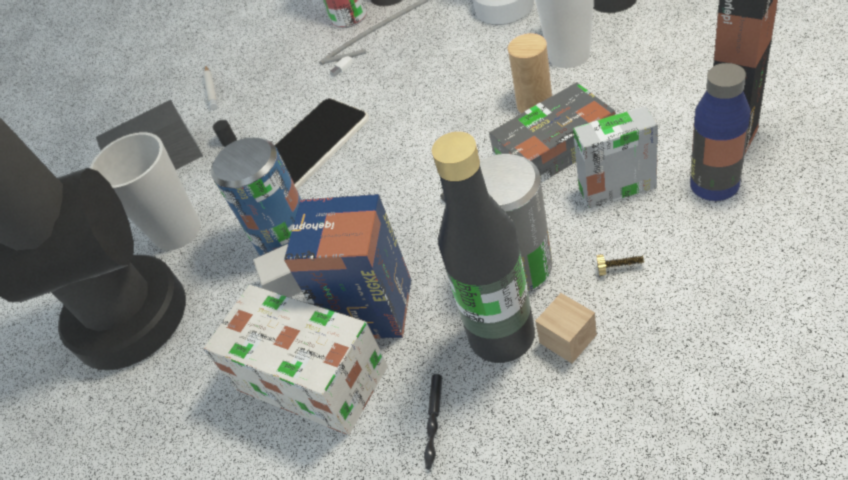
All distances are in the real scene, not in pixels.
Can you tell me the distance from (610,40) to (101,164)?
0.589 meters

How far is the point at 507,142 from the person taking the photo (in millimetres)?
774

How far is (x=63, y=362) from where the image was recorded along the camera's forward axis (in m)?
0.769

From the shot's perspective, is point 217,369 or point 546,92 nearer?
point 217,369

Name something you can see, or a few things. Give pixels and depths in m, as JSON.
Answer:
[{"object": "cylinder", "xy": [529, 70], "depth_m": 0.799}]

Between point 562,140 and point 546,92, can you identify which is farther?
point 546,92

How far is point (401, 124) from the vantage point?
35.01 inches

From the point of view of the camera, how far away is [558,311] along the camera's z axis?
639mm

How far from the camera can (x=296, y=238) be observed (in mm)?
634

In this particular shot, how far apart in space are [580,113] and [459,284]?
0.942 ft

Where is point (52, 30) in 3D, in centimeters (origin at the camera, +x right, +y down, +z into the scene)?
(-59.5, -33.6, 122.1)

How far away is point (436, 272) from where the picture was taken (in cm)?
73.9

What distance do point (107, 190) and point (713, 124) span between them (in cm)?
54.5

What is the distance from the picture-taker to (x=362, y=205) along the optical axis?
2.104 feet

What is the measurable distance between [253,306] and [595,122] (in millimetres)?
351

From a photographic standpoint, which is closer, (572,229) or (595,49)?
(572,229)

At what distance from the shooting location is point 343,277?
63.3 centimetres

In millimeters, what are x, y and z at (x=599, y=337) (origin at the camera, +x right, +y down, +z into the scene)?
(151, 84, 655)
